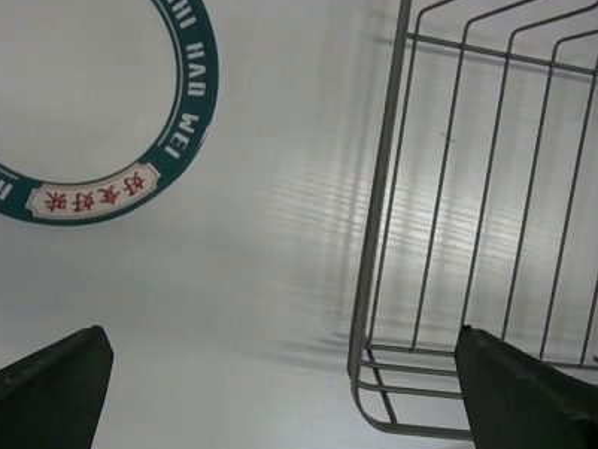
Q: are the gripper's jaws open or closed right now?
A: open
Q: please estimate depth for the teal-rimmed plate located at (48,60)
Use mm. Leave out the unit.
A: 348
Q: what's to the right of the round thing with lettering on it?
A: a grey wire rack
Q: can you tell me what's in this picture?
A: a white surface with part of a round, teal-rimmed plate on the left, a grey wire rack on the right, and two dark gripper fingers at the bottom corners.
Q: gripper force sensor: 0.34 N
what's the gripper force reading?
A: 0.34 N
